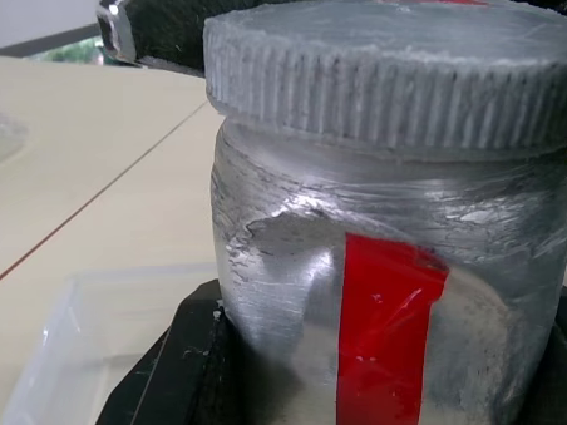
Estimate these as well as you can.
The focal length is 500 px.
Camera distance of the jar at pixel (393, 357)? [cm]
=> 6.0 cm.
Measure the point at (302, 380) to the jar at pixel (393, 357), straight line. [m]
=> 0.013 m.
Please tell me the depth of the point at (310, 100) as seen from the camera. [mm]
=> 53 mm.
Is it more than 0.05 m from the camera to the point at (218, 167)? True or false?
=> True.
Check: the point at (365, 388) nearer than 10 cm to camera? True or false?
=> True.
